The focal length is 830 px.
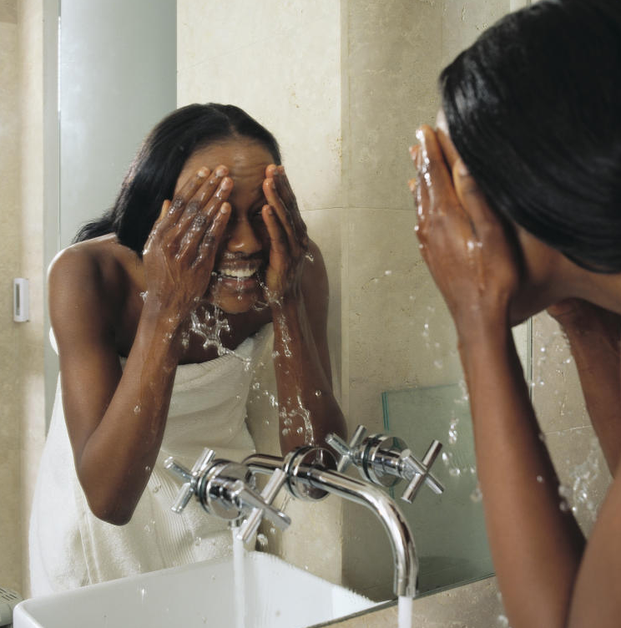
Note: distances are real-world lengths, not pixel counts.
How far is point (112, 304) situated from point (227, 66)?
0.25 meters

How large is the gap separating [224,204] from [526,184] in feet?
1.02

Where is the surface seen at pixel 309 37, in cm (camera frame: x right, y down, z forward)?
(0, -28, 83)

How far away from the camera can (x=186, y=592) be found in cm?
75

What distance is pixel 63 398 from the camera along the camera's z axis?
0.70 metres

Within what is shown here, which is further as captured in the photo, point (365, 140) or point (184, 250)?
point (365, 140)

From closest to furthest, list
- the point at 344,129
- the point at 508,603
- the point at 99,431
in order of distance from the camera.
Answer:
the point at 508,603 → the point at 99,431 → the point at 344,129

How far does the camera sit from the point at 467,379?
59cm

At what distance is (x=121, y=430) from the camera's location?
719 mm

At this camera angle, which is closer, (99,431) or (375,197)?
(99,431)

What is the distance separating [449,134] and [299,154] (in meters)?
0.27

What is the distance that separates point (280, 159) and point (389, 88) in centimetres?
18

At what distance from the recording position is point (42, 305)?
2.24ft

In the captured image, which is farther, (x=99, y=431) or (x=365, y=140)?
(x=365, y=140)

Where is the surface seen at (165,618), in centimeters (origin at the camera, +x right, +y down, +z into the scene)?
(-13, 27, 74)

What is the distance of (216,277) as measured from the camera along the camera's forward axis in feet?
2.49

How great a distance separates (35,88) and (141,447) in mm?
315

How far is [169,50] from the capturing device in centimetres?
75

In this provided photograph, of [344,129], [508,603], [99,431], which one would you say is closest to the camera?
[508,603]

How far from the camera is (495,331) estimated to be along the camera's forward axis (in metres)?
0.57

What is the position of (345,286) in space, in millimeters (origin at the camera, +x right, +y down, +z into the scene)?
(37, -29, 877)

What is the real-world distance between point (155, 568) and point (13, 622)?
122 millimetres

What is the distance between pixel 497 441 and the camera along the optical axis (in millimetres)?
558
